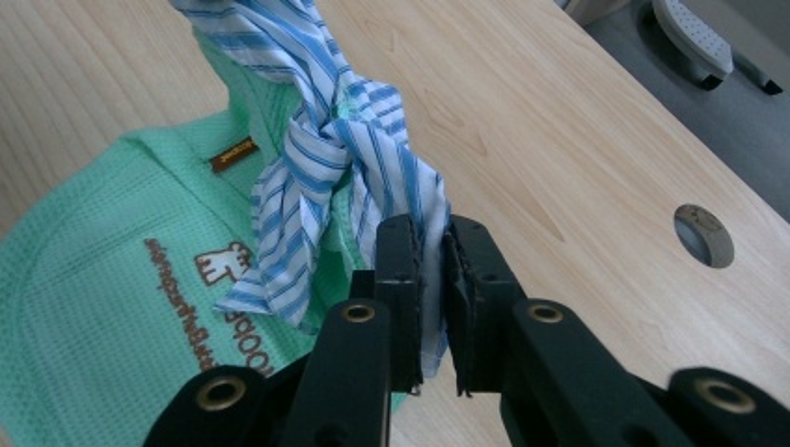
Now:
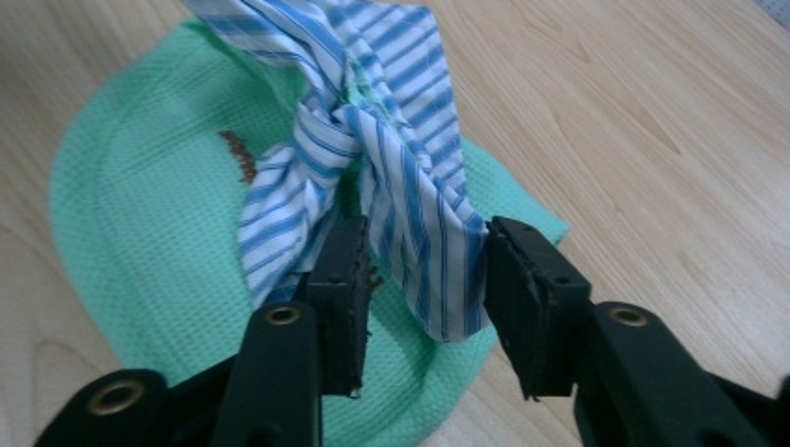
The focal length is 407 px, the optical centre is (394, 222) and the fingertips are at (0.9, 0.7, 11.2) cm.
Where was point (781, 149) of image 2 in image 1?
[655, 230]
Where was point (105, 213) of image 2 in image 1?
[27, 320]
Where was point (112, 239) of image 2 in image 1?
[31, 346]
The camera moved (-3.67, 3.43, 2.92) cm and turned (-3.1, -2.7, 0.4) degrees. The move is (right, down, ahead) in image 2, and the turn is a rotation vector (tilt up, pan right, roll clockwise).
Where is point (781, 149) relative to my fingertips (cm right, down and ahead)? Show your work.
In image 1: (655, 230)
Lens distortion: small
Without the rotation = (655, 230) rotated by (3.1, 2.7, -0.4) degrees = (683, 206)
Parallax in x = 683 - 781 = -98 px
Pixels from centre = 683 - 394 = 289 px
Depth = (focal length * move right - pixels from centre * move ahead) / parallax = (407 * (-3.67) - 289 * 2.92) / (-98) = (-1493.69 - 843.88) / (-98) = -2337.57 / (-98) = 23.9 cm
Right of the camera ~ 23.0 cm
Down from the camera ~ -4.3 cm
Offset = (right, down, depth) - fingertips = (23.0, -4.3, 23.9) - (0.9, 0.7, 11.2) = (22.1, -5.0, 12.7) cm
If I closed now, would that point be between the fingertips? no
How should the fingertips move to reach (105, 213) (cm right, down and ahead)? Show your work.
In image 1: (27, 320)
Lens distortion: small
Without the rotation = (27, 320) rotated by (3.1, 2.7, -0.4) degrees = (65, 296)
Parallax in y = 296 - 213 = 83 px
Pixels from centre = 296 - 222 = 74 px
Depth = (focal length * move down - pixels from centre * move ahead) / parallax = (407 * 3.43 - 74 * 2.92) / 83 = (1396.01 - 216.08) / 83 = 1179.93 / 83 = 14.2 cm
Right of the camera = (x - centre x) * depth / focal length = (105 - 394) * 14.2 / 407 = -10.1 cm
Down from the camera = (y - centre y) * depth / focal length = (213 - 222) * 14.2 / 407 = -0.3 cm
Offset = (right, down, depth) - fingertips = (-10.1, -0.3, 14.2) - (0.9, 0.7, 11.2) = (-11.0, -1.0, 3.0) cm
If I closed now, would that point be between the fingertips? no
